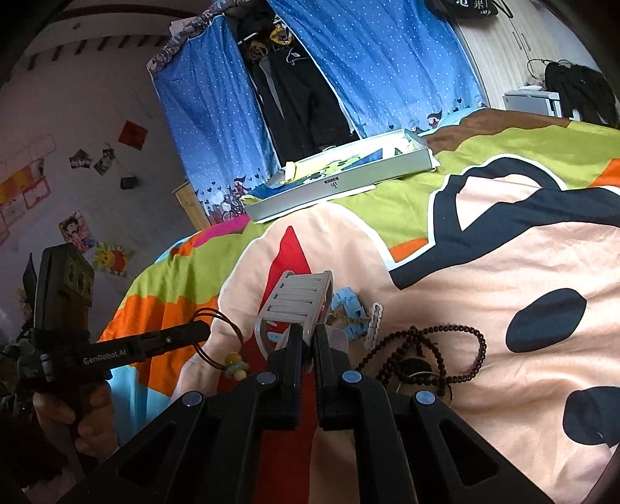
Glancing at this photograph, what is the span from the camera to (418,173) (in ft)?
1.07

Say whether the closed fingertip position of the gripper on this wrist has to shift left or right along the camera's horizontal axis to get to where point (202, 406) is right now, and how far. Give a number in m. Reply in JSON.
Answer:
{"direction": "left", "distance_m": 0.033}

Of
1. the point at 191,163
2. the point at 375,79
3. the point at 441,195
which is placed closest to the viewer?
the point at 441,195

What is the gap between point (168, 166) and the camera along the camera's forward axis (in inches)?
86.56

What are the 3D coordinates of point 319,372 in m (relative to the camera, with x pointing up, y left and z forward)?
(-0.038, -0.005, 0.083)

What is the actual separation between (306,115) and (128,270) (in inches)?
77.33

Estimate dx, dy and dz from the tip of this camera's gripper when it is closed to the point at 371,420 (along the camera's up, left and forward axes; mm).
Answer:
(-6, -17, -74)

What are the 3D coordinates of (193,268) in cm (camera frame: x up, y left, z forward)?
(0.2, 27.4, 53.3)

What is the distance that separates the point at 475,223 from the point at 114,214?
8.163ft

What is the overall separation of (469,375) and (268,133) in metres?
1.20

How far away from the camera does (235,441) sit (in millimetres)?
48

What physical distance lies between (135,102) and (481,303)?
132.70 inches

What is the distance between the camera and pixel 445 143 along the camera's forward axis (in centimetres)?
37.4

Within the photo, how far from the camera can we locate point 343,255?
1.052ft

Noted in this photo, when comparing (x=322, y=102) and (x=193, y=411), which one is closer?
(x=193, y=411)

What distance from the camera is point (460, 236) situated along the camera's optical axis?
23.7 centimetres

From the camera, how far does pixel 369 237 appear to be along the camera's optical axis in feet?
1.00

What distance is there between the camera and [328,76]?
2.565 ft

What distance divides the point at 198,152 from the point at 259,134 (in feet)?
1.47

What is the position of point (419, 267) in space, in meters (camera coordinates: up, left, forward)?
(0.003, -0.127, 0.247)

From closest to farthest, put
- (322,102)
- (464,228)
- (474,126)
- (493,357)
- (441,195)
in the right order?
(493,357) → (464,228) → (441,195) → (474,126) → (322,102)

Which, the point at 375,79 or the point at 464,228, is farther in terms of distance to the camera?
the point at 375,79

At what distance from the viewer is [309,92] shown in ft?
2.87

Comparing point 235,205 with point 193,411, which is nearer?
point 193,411

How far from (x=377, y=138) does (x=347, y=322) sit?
1.533 feet

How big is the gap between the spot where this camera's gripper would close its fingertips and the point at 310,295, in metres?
0.02

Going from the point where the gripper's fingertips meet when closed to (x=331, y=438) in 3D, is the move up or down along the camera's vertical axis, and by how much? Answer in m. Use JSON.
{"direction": "down", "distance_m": 0.086}
